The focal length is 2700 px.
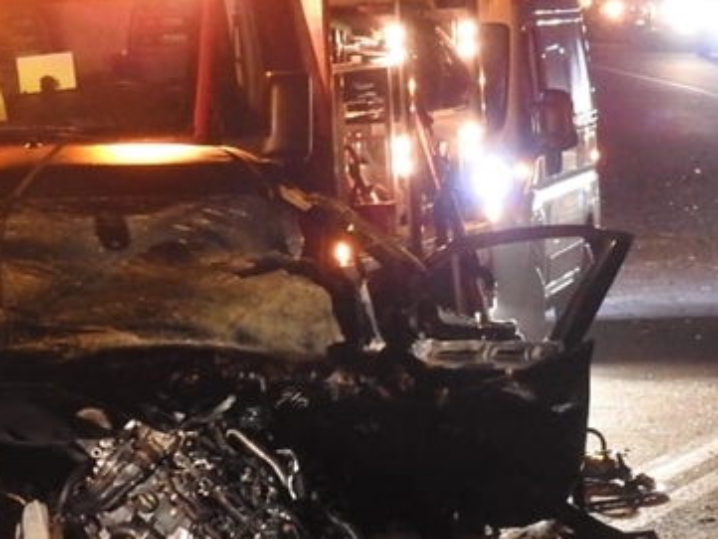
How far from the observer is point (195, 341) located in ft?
26.8

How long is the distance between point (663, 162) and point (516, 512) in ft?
68.0

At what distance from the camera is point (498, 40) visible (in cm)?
1407

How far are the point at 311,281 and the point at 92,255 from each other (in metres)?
0.69

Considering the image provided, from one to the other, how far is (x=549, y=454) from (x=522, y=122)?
20.9 ft

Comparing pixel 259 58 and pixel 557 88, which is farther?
pixel 557 88

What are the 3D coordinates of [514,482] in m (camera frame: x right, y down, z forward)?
(0.46, 0.63, 7.97)

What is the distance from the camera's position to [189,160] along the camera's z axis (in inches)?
344

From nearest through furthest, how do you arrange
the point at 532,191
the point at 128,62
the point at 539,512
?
the point at 539,512 → the point at 128,62 → the point at 532,191

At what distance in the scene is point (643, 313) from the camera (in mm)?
16330

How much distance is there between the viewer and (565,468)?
803cm

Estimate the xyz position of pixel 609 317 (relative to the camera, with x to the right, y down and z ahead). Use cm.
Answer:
(150, 29, 1612)

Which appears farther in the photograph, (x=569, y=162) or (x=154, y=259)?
(x=569, y=162)

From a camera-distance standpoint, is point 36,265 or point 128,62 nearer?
point 36,265

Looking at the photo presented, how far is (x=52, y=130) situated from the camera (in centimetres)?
1024

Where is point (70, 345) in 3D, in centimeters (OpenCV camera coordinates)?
(-86, 23, 810)

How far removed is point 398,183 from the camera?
1205 cm

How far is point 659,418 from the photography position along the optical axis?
39.2 feet

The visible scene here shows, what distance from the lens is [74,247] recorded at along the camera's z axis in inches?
330

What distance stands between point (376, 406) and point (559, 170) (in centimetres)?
728

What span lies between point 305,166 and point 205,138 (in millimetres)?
395

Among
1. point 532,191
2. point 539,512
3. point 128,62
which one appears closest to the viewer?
point 539,512

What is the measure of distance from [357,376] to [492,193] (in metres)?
5.76
